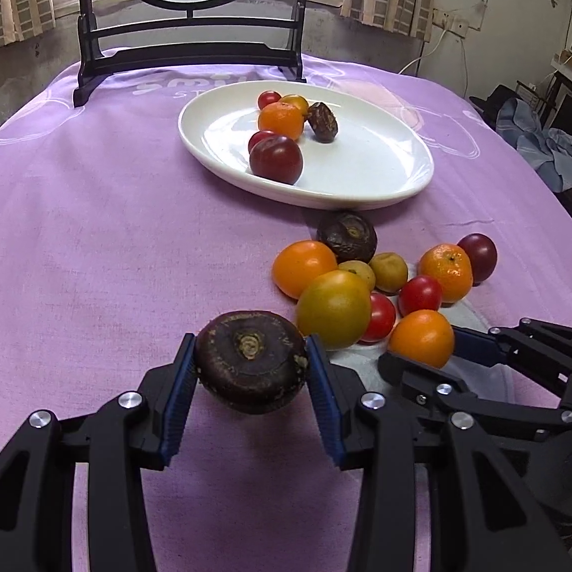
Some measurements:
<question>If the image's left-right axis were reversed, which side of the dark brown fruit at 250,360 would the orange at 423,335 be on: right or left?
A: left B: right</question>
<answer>A: left</answer>
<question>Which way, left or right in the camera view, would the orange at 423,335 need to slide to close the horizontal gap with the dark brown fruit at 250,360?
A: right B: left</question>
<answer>B: left</answer>
